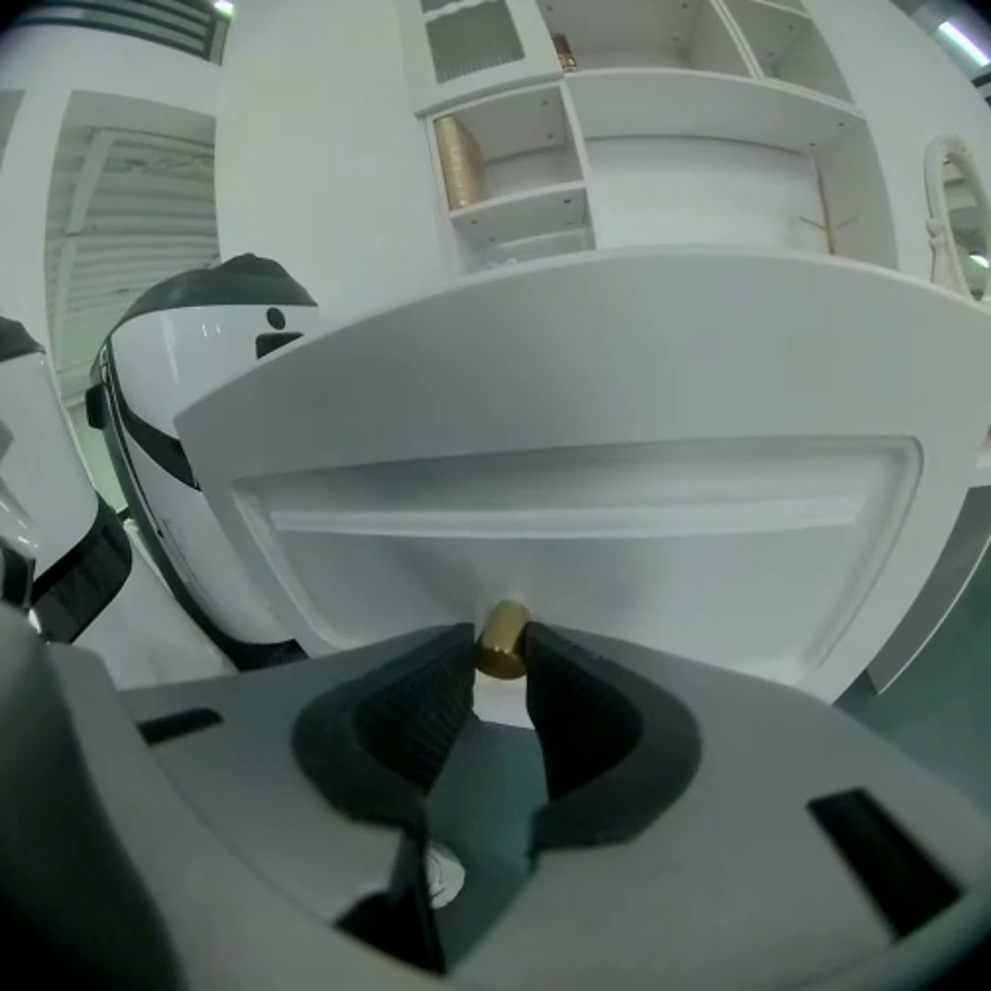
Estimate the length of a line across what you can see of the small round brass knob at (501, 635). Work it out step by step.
Real span ≈ 2.6 cm
Endpoints: (499, 679), (503, 600)
Apparent span = √((503 - 499)² + (679 - 600)²) = 79 px
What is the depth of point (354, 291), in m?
0.80
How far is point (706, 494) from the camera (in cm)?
7.3
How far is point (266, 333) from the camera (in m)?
0.51
